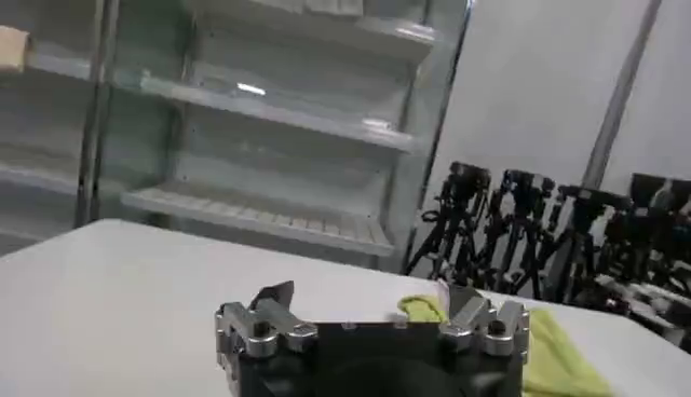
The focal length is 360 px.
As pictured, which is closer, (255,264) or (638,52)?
(255,264)

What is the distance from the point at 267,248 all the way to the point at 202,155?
0.471m

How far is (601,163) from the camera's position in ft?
5.971

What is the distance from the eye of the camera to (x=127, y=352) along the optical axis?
1.179ft

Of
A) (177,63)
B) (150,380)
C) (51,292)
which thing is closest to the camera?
(150,380)

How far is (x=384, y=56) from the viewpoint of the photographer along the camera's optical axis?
143.1cm

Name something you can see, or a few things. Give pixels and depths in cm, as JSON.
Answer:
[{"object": "shirt", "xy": [556, 352], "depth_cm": 54.6}]

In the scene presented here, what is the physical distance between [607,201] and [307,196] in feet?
3.847

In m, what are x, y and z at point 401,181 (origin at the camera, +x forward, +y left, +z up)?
(1.324, -0.202, 0.079)

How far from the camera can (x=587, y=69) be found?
5.786 ft

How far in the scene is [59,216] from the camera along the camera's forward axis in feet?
4.133

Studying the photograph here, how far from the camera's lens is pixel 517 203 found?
141.0 centimetres

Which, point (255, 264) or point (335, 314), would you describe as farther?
point (255, 264)

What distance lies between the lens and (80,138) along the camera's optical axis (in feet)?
4.584

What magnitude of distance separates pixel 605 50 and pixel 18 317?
7.587 ft

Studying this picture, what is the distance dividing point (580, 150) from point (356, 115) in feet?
3.960

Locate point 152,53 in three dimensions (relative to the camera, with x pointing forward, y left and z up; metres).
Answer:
(1.178, 0.646, 0.499)

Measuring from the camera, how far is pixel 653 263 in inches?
54.21
